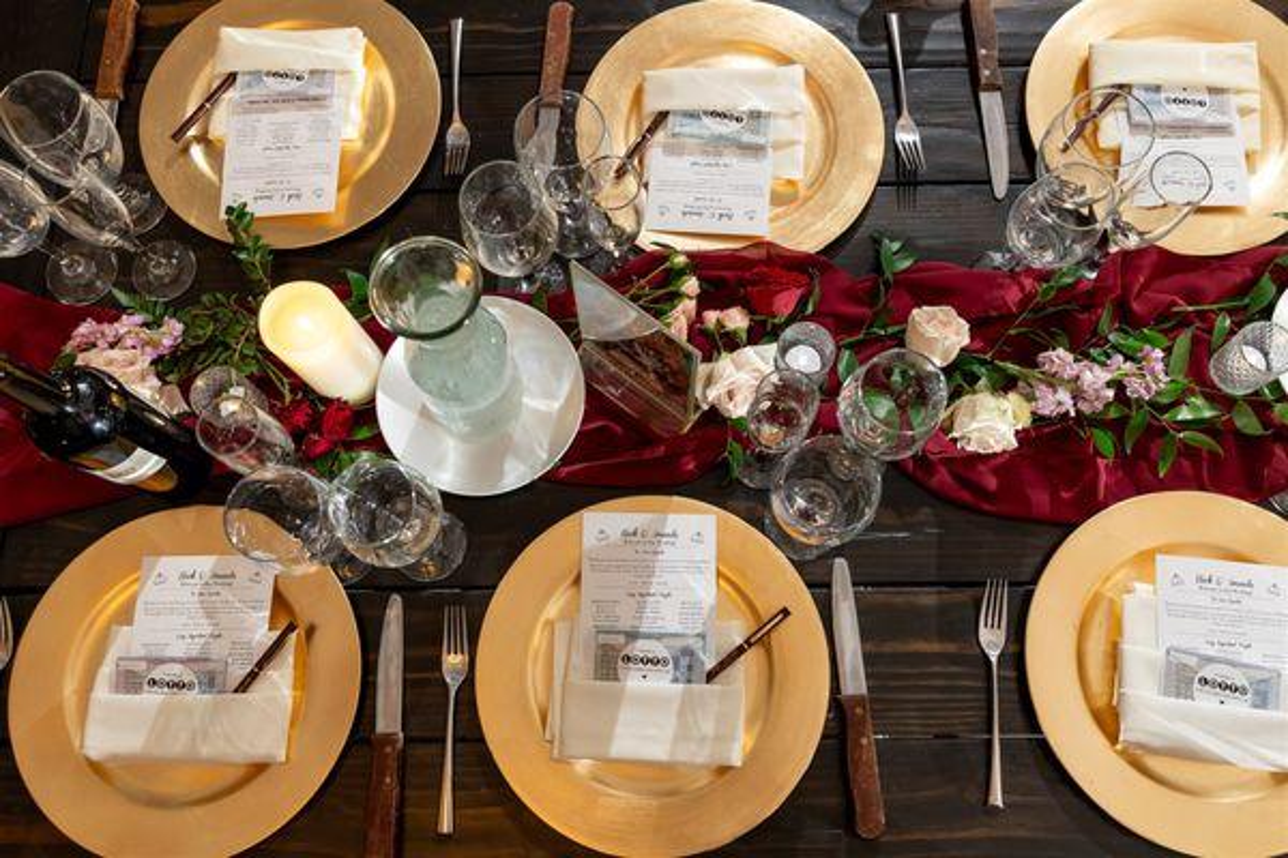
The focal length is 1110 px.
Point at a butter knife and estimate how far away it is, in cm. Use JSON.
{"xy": [855, 708], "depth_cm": 89.1}
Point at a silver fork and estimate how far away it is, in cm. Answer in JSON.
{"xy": [992, 653], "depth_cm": 91.1}
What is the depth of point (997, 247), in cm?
103.7
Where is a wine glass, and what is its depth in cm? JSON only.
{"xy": [563, 159], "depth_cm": 104.2}
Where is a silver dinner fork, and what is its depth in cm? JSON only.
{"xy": [454, 683], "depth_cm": 91.0}
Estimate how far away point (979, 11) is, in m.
1.089
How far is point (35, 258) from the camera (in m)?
1.069
